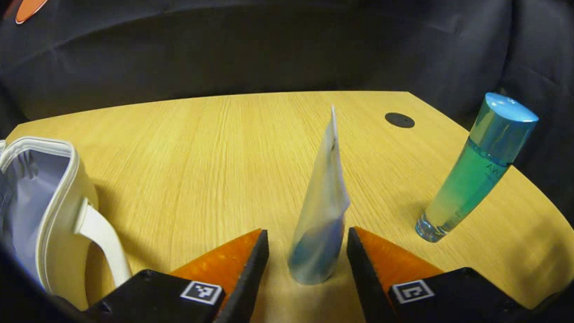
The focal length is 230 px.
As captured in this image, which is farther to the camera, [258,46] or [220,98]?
[220,98]

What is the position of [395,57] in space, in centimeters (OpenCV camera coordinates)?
(21.0, -22.8, 35.0)

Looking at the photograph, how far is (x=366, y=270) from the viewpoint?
3.53 inches

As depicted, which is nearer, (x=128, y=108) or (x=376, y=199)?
(x=376, y=199)

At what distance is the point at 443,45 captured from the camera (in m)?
0.325

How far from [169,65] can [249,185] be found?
10.48 inches

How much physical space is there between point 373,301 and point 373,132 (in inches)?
9.89

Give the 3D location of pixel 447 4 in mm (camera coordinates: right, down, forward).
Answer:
(329, -368, 255)

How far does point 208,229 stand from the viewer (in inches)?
6.26

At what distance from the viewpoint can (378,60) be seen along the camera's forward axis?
0.351 m

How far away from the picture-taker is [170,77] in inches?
12.04

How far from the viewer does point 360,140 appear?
0.857 ft

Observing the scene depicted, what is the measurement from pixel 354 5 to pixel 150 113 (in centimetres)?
39.3

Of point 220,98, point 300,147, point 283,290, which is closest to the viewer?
point 283,290

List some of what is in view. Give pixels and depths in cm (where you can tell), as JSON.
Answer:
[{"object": "wooden table", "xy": [202, 149], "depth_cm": 23.8}, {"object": "blue-capped green bottle", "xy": [474, 163]}, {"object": "pale blue tube", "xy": [325, 184]}, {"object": "white suitcase", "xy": [42, 198]}]

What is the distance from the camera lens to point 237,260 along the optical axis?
4.04 inches

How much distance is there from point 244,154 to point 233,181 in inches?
1.73

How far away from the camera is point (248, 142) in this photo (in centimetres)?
25.3
